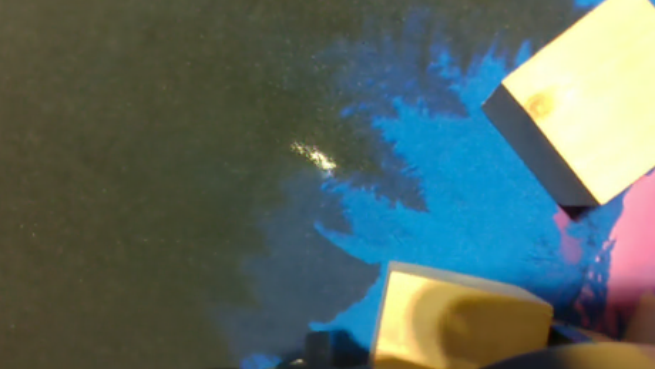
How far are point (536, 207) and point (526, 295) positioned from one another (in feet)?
0.199

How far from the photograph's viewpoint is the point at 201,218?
25.4 centimetres

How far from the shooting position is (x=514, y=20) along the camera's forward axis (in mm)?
251

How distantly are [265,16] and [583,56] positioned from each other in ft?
0.398

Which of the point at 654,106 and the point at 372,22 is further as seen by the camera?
the point at 372,22

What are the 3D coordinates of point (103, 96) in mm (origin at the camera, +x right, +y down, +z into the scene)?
(-90, -35, 259)

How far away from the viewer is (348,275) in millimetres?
249

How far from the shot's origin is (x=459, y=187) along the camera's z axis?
0.248 meters

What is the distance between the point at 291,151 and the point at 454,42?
0.077m

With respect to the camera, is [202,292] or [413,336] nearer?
[413,336]

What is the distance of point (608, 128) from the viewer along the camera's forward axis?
0.652 ft

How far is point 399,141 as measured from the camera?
0.251 metres

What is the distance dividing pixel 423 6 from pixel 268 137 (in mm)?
80

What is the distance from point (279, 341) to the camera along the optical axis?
249 mm

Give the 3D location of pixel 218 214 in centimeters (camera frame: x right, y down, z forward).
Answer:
(-4.3, 1.2, 25.4)

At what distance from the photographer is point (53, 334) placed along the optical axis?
0.256m

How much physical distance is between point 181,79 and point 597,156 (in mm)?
157

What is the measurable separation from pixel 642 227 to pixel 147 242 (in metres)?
0.190

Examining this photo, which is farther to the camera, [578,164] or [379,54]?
[379,54]

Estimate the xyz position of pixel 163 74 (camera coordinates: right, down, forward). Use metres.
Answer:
(-0.066, -0.044, 0.258)

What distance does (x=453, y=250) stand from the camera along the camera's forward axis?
24.7 cm
